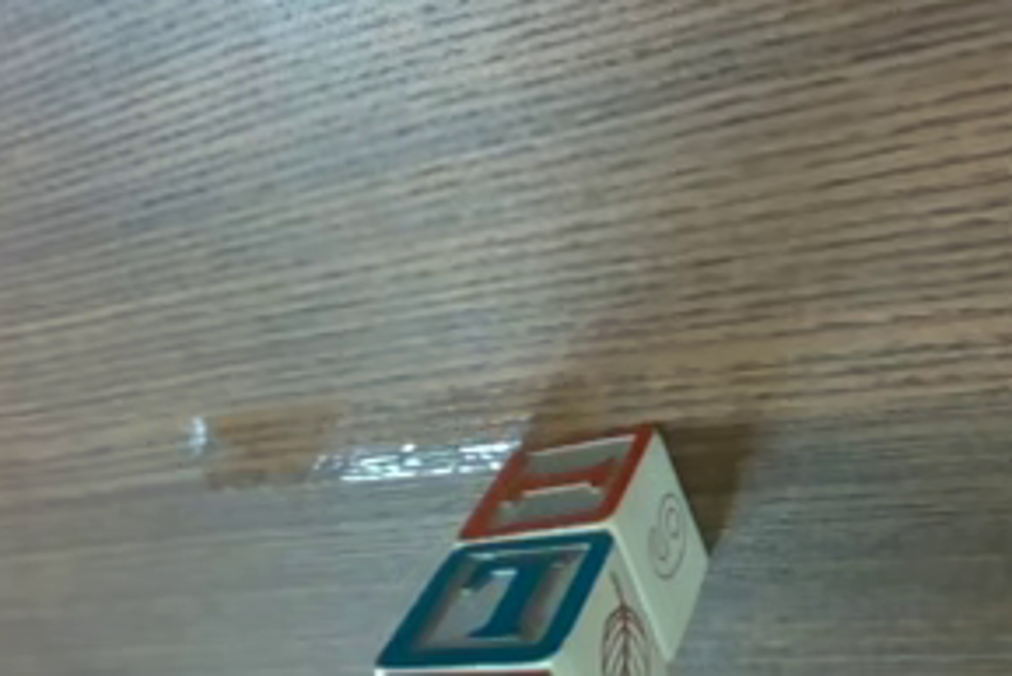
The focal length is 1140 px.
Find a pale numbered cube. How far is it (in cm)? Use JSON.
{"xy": [583, 485], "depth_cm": 18.9}
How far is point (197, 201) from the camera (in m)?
0.198
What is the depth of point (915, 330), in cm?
17.6
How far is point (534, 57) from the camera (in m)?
0.167
